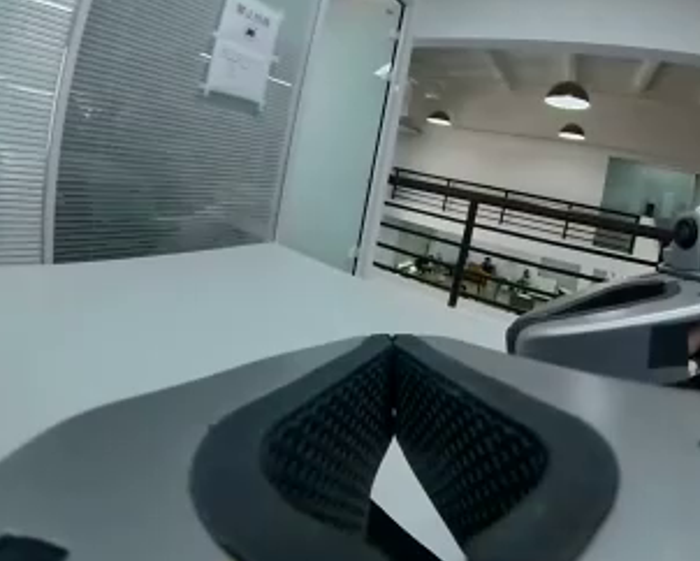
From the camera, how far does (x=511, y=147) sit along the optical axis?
4.59 metres

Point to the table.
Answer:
(75, 325)

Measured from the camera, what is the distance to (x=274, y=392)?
8.4cm

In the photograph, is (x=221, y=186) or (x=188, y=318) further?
(x=221, y=186)

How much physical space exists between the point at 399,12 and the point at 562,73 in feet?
10.69

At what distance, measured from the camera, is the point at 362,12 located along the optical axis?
5.534 ft

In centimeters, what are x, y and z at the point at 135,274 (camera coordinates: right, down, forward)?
(-45.5, 1.0, 71.5)

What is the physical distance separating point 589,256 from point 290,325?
10.640 ft

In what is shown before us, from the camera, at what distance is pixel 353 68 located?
183.2cm

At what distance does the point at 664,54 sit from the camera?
1.26m

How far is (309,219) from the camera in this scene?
6.617ft

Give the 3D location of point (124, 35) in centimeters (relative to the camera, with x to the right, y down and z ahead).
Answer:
(-78.4, -73.3, 86.3)

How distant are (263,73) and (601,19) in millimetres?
2061

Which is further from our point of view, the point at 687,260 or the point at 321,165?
the point at 321,165

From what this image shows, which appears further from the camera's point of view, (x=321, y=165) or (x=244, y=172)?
(x=321, y=165)

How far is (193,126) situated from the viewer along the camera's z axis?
3.983 feet

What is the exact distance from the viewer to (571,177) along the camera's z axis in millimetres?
4350

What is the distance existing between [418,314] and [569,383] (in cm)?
74.7
